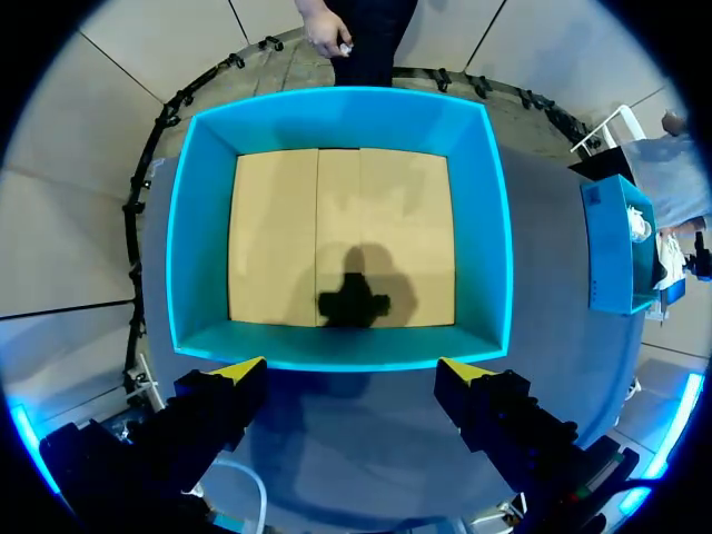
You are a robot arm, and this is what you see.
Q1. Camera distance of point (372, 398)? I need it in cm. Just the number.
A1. 34.3

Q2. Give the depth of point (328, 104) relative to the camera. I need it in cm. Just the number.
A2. 22.8

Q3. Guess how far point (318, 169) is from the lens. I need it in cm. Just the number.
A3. 33.8

